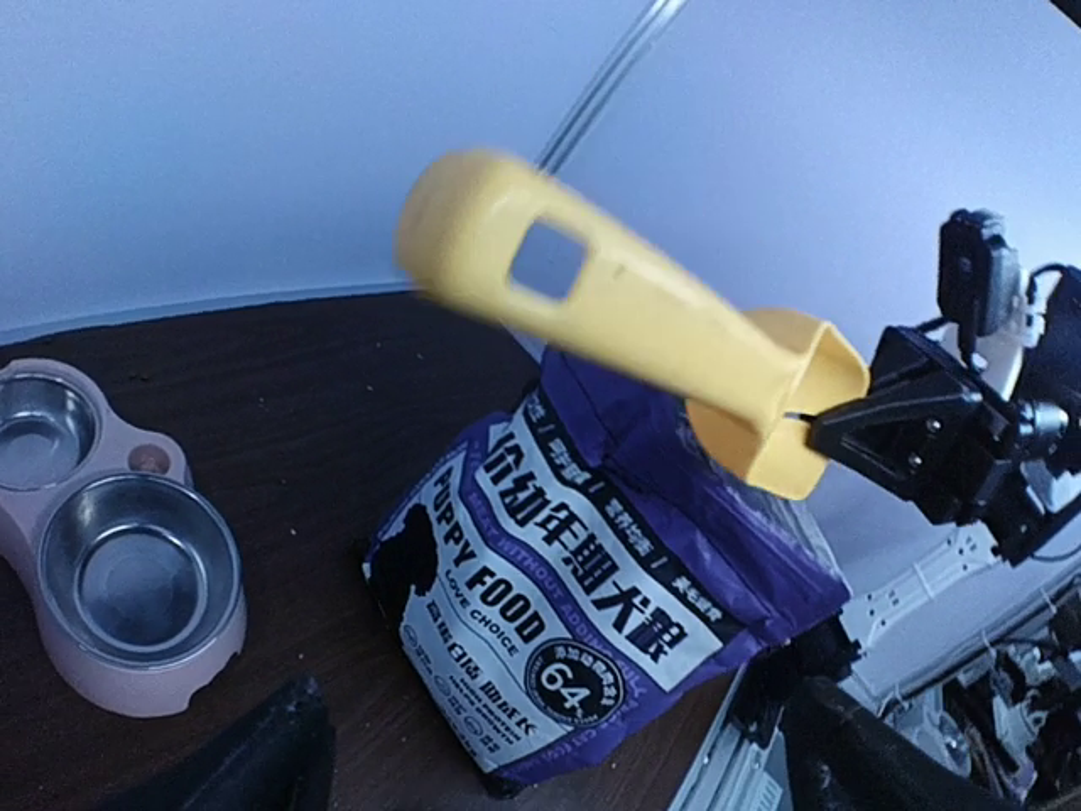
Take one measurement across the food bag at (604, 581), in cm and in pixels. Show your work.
Actual span ≈ 20.1 cm
Endpoints: (498, 414), (678, 697)
Span in pixels = sqrt((678 - 498)^2 + (697 - 414)^2) = 335 px
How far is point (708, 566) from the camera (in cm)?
28.0
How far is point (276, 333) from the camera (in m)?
0.60
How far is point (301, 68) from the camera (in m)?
0.44
